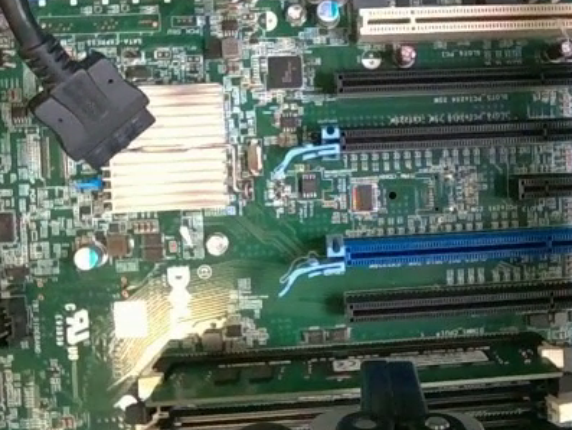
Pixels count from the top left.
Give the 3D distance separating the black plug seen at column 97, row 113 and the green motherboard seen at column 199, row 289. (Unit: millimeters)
~90 millimeters

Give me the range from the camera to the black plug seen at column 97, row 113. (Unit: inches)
~5.6 inches

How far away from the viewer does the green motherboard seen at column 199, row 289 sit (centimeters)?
~20.9 centimeters

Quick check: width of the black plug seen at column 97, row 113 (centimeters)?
~2.4 centimeters

